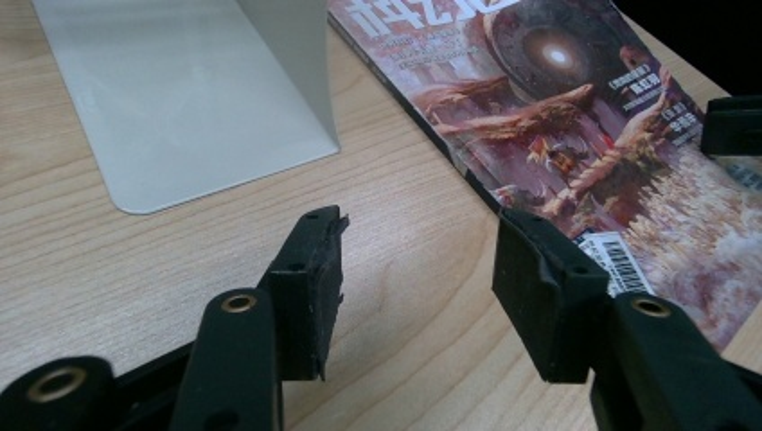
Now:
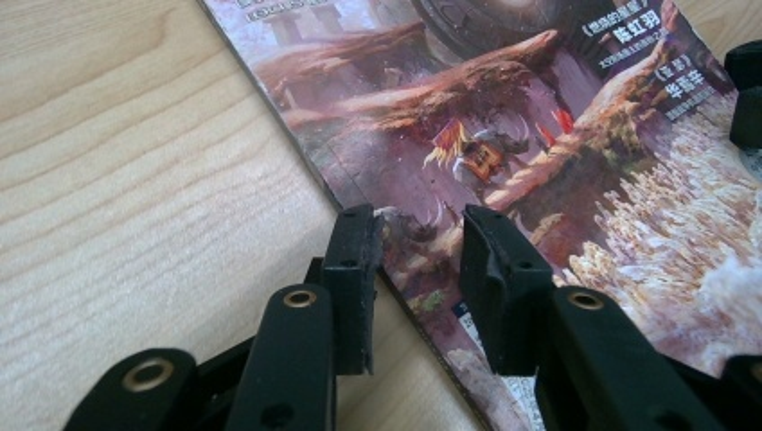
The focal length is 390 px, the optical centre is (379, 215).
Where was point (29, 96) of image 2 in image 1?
hidden
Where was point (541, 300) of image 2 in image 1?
on the gripper
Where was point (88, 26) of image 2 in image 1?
hidden
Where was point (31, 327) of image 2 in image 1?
out of view
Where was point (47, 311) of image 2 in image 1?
out of view
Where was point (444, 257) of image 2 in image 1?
moved
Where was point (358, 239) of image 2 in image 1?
on the gripper
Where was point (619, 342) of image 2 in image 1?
on the gripper
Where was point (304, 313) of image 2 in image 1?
on the gripper
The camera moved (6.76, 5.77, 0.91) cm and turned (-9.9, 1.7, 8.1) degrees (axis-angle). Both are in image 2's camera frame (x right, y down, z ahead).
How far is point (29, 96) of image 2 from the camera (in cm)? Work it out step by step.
In image 1: hidden, so can't triangulate
Depth by eye ≈ 11.4 cm
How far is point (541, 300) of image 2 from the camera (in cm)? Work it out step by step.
In image 1: it moves with the camera, so can't triangulate
Depth by eye ≈ 7.1 cm
